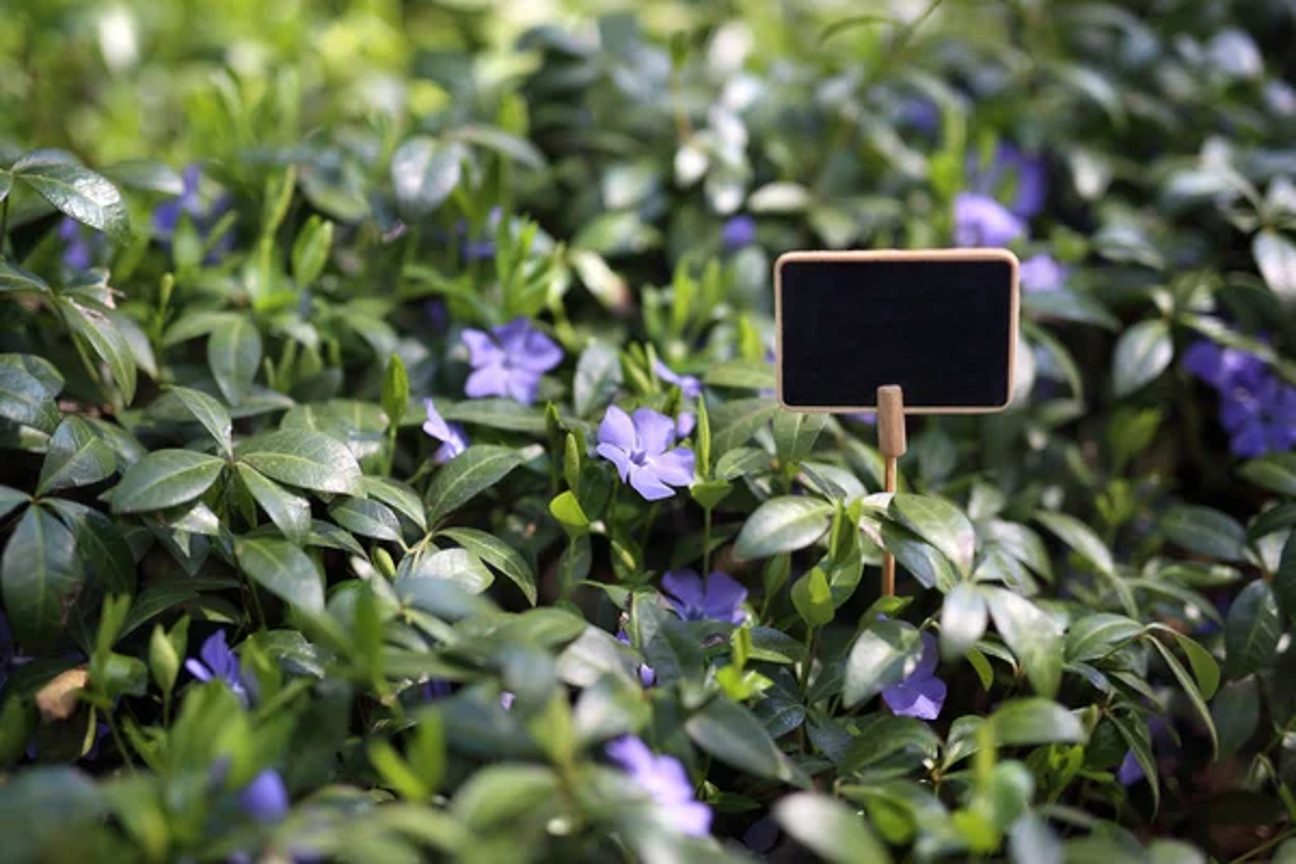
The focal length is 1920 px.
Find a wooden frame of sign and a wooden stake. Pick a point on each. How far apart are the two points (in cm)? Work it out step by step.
Wooden frame of sign: pixel (899, 327), depth: about 57.7 cm
Wooden stake: pixel (891, 454), depth: about 57.8 cm
Gap across the image: about 3.8 cm
Depth gap = 57.8 - 57.7 = 0.1 cm
Straight-line distance = sqrt(gap across the image^2 + depth gap^2) = sqrt(3.8^2 + 0.1^2) = 3.8 cm
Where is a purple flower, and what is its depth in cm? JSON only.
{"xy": [510, 361], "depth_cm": 66.9}
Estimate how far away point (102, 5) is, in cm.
89.5
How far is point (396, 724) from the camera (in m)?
0.547
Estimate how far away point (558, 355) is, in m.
0.671
